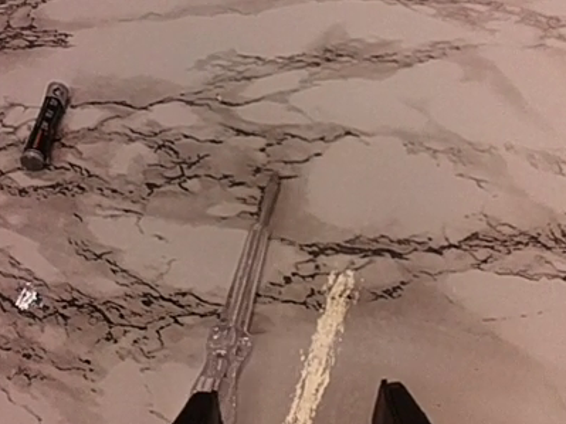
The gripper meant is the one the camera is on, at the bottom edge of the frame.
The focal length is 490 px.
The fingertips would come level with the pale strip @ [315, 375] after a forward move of 3 cm.
